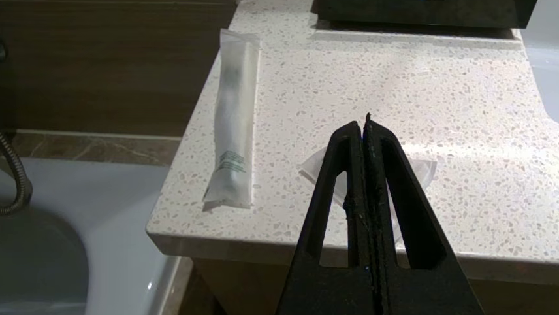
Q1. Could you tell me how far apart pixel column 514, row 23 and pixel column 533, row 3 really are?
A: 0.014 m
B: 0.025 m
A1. B

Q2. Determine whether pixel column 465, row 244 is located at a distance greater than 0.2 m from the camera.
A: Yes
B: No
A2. A

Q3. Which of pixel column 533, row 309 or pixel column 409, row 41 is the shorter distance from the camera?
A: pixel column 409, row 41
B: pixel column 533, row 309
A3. B

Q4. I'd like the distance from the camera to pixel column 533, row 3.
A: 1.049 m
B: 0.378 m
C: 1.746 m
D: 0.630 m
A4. B

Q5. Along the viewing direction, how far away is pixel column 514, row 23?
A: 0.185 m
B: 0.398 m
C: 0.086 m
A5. B

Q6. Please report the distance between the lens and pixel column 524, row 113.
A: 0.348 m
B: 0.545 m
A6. A

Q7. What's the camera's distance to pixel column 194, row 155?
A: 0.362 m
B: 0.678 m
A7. A

